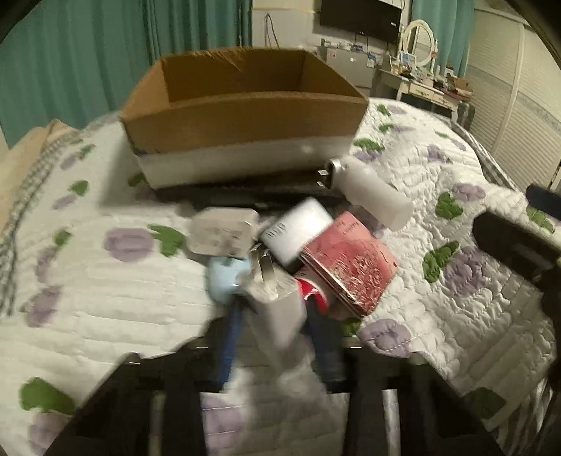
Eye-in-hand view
the point at (327, 334) depth value	0.084 metres
line length the point at (245, 133) to the point at (299, 390)	0.189 metres
closer one (the point at (207, 82), the point at (299, 390))	the point at (299, 390)
the point at (293, 159) depth beyond the point at (245, 133)	0.040 metres
farther from lens, the point at (317, 276) or the point at (405, 186)	the point at (405, 186)
the point at (317, 276)–the point at (293, 159) distance	0.119 metres
